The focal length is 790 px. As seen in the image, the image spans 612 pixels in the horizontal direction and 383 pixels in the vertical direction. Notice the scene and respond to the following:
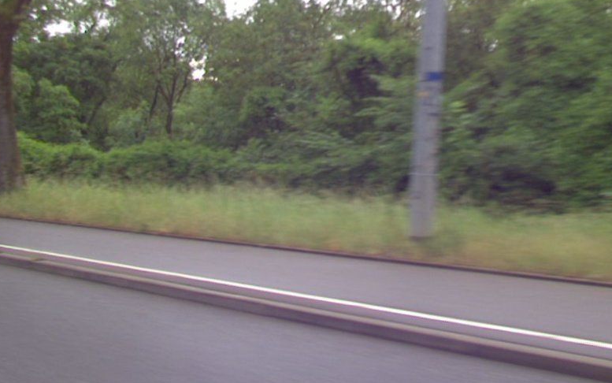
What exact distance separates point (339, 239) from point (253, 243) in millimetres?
1456

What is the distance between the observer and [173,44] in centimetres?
5584

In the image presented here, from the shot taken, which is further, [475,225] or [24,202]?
[24,202]

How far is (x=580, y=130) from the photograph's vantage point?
507 inches

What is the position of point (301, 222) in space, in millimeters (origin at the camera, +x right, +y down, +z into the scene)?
(-49, 430, 11701)

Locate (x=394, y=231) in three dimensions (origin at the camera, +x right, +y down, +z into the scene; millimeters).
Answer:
(1221, 520, 10780)

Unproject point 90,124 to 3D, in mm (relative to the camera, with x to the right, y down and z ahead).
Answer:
(-17835, -5484, 66012)

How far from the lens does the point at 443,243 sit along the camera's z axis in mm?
9382

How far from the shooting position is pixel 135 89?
65426mm

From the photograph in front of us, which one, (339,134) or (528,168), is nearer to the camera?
(528,168)

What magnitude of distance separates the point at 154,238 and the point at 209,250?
1.98 meters

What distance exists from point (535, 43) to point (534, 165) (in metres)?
2.72

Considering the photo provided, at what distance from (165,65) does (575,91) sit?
5023 centimetres

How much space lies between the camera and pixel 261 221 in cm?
1178

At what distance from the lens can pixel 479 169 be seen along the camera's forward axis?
45.6 ft

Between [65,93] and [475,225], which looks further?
[65,93]

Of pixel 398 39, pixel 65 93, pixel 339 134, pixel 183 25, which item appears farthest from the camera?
pixel 183 25

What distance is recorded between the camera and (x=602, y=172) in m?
12.4

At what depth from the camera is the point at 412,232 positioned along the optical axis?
32.4 ft

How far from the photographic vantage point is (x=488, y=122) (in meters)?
14.6

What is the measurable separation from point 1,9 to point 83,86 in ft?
145

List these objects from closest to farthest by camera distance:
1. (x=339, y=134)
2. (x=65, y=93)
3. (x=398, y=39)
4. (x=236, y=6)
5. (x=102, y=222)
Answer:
1. (x=102, y=222)
2. (x=339, y=134)
3. (x=398, y=39)
4. (x=236, y=6)
5. (x=65, y=93)

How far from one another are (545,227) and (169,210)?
622 centimetres
